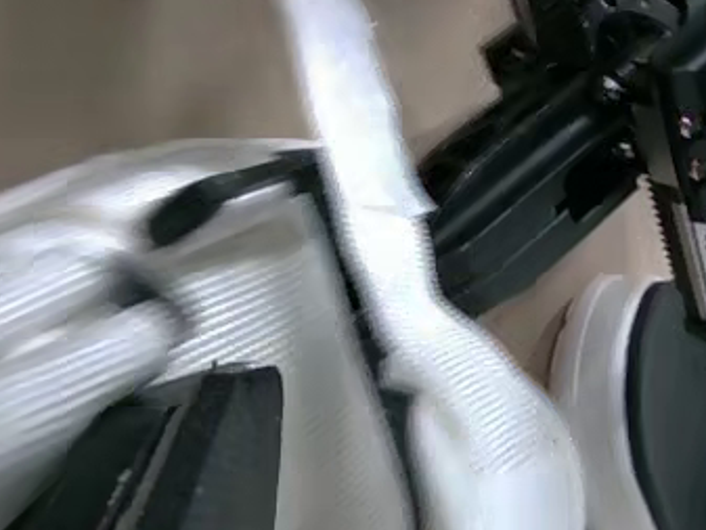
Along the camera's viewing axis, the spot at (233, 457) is 8 centimeters out.
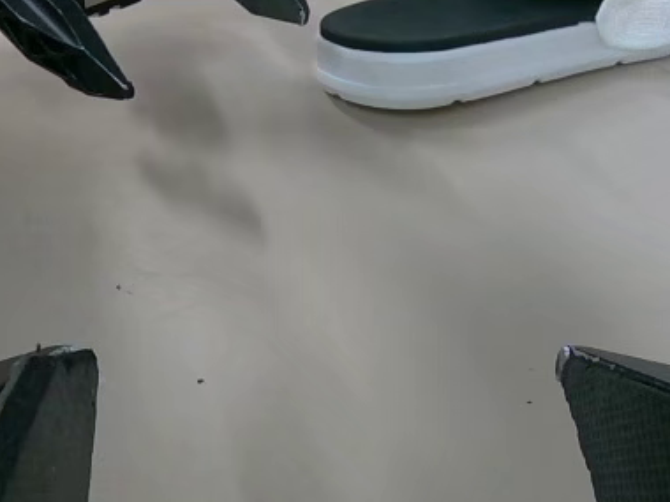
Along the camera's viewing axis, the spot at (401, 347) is 20 centimeters out.
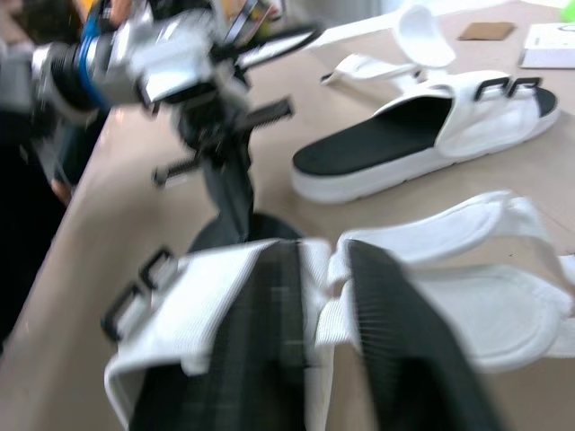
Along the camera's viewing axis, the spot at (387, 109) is 33 centimeters out.
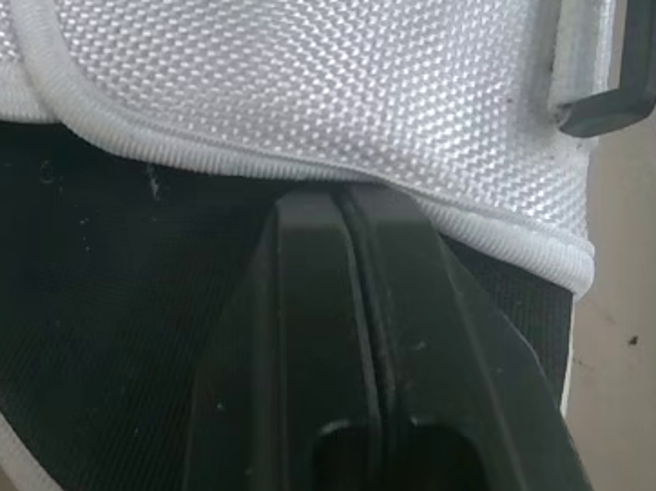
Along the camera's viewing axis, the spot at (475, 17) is 10 centimeters out.
